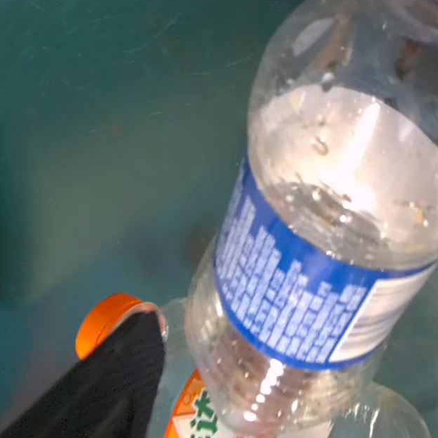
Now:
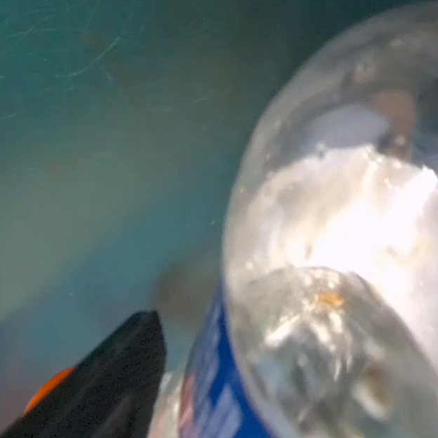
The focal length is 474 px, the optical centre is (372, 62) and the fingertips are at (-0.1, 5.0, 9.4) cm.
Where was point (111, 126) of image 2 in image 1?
[162, 91]
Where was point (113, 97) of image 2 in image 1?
[166, 66]
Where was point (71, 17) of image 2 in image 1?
[139, 5]
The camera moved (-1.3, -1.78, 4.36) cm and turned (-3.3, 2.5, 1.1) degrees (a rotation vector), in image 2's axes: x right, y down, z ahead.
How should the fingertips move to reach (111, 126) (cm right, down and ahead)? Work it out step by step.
Match in image 1: (162, 91)
Lens distortion: small
Without the rotation = (162, 91) rotated by (3.3, -2.5, -1.1) degrees = (138, 68)
Shift in y = 68 - 126 = -58 px
Pixels from centre = 68 - 62 = 6 px
Depth = (focal length * move down - pixels from centre * move ahead) / shift = (474 * (-1.78) - 6 * 4.36) / (-58) = (-843.72 - 26.16) / (-58) = -869.88 / (-58) = 15.0 cm
Right of the camera = (x - centre x) * depth / focal length = (111 - 372) * 15.0 / 474 = -8.3 cm
Down from the camera = (y - centre y) * depth / focal length = (126 - 62) * 15.0 / 474 = 2.0 cm
Offset = (right, down, depth) - fingertips = (-8.3, 2.0, 15.0) - (-0.1, 5.0, 9.4) = (-8.2, -3.0, 5.6) cm
Is that point where the fingertips would close? no
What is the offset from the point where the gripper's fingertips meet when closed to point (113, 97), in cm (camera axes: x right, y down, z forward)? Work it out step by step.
Match in image 1: (166, 66)
Lens distortion: small
Without the rotation = (166, 66) rotated by (3.3, -2.5, -1.1) degrees = (141, 43)
Shift in y = 43 - 97 = -54 px
Pixels from centre = 43 - 62 = -19 px
Depth = (focal length * move down - pixels from centre * move ahead) / shift = (474 * (-1.78) - (-19) * 4.36) / (-54) = (-843.72 - (-82.84)) / (-54) = -760.88 / (-54) = 14.1 cm
Right of the camera = (x - centre x) * depth / focal length = (113 - 372) * 14.1 / 474 = -7.7 cm
Down from the camera = (y - centre y) * depth / focal length = (97 - 62) * 14.1 / 474 = 1.0 cm
Offset = (right, down, depth) - fingertips = (-7.7, 1.0, 14.1) - (-0.1, 5.0, 9.4) = (-7.6, -4.0, 4.7) cm
Is that point where the fingertips would close? no
